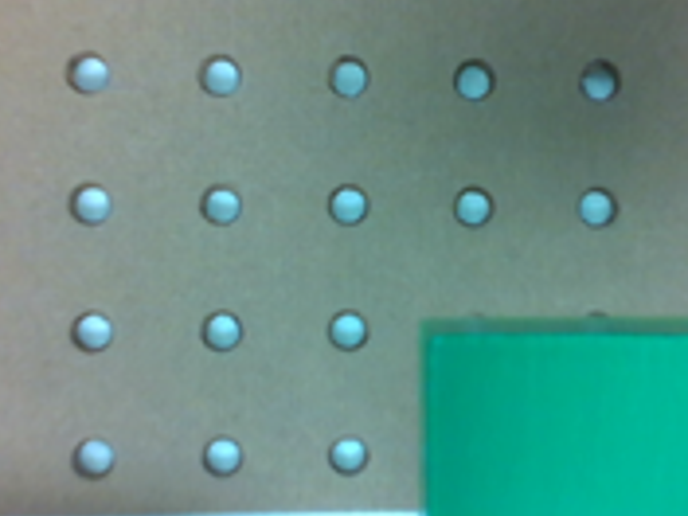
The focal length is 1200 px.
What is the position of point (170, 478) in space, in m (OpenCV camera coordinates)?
(-0.033, 0.043, 0.233)

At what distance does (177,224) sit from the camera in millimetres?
231

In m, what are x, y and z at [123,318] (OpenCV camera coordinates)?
(-0.042, 0.012, 0.231)

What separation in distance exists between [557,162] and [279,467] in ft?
0.263

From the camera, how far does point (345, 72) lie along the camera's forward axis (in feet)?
0.764

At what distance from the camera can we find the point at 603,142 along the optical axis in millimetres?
231

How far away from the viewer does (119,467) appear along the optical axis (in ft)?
0.763

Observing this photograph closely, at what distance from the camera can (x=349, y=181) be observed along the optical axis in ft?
0.758

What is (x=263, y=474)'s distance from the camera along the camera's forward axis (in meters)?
0.233

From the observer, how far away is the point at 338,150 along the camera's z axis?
23.1cm

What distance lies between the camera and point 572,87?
23.1 cm

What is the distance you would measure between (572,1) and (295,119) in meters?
0.058

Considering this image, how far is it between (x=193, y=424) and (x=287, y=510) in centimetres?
2.5

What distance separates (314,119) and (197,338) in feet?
0.157

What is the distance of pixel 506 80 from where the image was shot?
231 millimetres

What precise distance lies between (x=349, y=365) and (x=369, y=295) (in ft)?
0.047

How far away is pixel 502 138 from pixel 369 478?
0.071 m

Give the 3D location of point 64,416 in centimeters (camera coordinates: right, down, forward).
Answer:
(-5.3, 3.0, 23.2)
